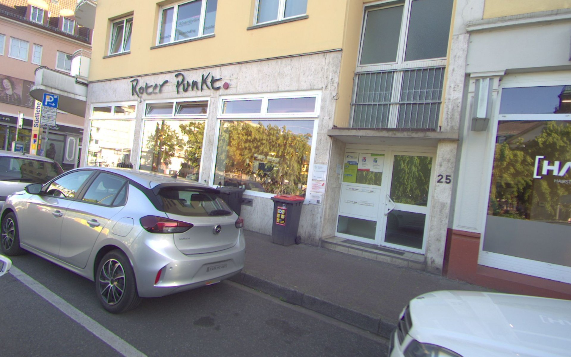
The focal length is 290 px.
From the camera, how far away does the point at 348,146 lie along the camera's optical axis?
7.33m

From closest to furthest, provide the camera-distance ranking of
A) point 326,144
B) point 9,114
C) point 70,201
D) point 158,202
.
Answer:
point 158,202 < point 70,201 < point 326,144 < point 9,114

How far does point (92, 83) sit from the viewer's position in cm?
1213

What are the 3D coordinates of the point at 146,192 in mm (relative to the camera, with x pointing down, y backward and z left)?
(59, -3206, 1533)

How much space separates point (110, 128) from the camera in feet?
42.3

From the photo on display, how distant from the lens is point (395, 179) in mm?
6733

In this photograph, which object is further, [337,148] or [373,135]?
[337,148]

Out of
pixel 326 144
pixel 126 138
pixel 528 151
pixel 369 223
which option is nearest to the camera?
pixel 326 144

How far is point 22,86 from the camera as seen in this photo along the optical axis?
78.4 ft

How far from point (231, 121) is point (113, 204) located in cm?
554

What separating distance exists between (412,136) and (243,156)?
1061 centimetres

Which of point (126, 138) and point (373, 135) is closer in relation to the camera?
point (373, 135)

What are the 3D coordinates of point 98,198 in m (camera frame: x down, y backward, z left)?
(0.14, -3.60, 2.31)

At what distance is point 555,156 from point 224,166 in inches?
384

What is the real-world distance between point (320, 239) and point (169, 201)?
4.09 meters

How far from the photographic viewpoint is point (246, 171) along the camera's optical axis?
17913 millimetres

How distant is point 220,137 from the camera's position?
8551mm

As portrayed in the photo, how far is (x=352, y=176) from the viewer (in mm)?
7220

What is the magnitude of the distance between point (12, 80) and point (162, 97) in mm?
23192

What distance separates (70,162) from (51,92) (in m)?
18.1

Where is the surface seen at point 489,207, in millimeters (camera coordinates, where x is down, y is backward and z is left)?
(356, -5210, -3598)

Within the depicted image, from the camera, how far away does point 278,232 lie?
21.0ft

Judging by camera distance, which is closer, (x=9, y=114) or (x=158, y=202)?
(x=158, y=202)
